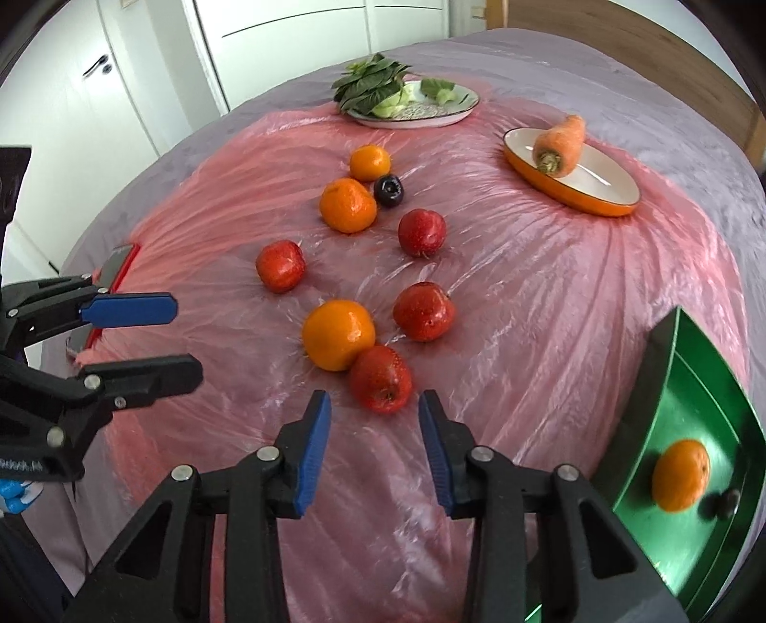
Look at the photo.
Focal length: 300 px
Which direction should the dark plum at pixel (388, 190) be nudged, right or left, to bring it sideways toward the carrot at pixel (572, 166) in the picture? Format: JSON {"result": "right"}
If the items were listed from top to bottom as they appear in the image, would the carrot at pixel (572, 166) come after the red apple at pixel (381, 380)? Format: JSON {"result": "no"}
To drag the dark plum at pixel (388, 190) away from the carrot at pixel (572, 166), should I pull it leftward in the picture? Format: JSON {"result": "yes"}
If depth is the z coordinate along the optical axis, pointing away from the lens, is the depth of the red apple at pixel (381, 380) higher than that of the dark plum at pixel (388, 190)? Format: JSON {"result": "no"}
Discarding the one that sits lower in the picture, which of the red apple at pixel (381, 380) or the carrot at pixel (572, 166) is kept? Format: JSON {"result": "the carrot"}
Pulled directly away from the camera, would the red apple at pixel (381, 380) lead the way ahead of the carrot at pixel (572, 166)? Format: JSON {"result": "no"}
